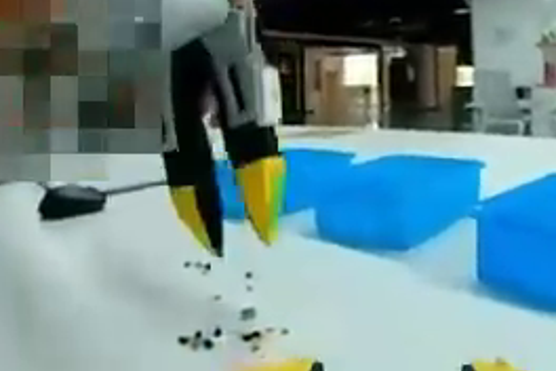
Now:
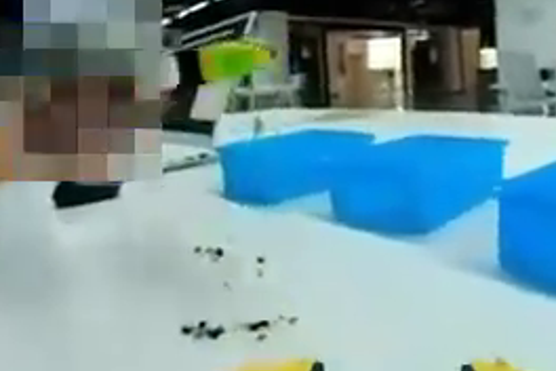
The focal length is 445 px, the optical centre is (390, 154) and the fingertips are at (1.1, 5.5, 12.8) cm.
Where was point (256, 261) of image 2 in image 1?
[245, 275]
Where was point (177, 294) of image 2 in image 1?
[170, 306]
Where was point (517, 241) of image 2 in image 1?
[494, 258]
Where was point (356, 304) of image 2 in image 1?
[345, 317]
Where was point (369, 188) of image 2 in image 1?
[351, 206]
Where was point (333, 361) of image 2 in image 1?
[331, 362]
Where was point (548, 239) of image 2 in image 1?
[525, 256]
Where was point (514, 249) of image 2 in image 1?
[492, 266]
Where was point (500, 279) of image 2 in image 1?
[478, 294]
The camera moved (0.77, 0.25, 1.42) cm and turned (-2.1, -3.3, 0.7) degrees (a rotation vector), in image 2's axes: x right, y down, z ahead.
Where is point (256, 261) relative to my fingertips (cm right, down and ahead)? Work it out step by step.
Same point in image 1: (245, 275)
Lens distortion: too large to triangulate
Depth by eye: about 31.0 cm
Right of the camera: about -9.9 cm
Down from the camera: about 7.8 cm
Offset = (right, down, depth) - fingertips = (-9.9, 7.8, 31.0) - (1.1, 5.5, 12.8) = (-11.0, 2.3, 18.2) cm
Between the fingers? no
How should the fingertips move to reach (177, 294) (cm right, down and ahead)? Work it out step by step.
Same point in image 1: (170, 306)
Lens distortion: too large to triangulate
Depth by eye: about 25.5 cm
Right of the camera: about -13.8 cm
Down from the camera: about 9.1 cm
Offset = (right, down, depth) - fingertips = (-13.8, 9.1, 25.5) - (1.1, 5.5, 12.8) = (-14.9, 3.6, 12.7) cm
Between the fingers? no
